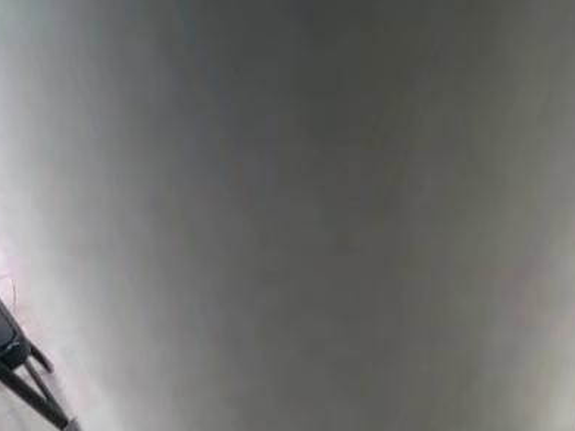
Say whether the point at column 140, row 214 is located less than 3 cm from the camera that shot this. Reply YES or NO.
NO
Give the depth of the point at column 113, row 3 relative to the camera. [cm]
4.1
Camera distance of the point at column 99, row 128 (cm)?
4.4
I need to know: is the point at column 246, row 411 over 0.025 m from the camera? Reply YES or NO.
YES
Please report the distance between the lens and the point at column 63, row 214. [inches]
1.9
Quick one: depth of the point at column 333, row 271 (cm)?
4.7
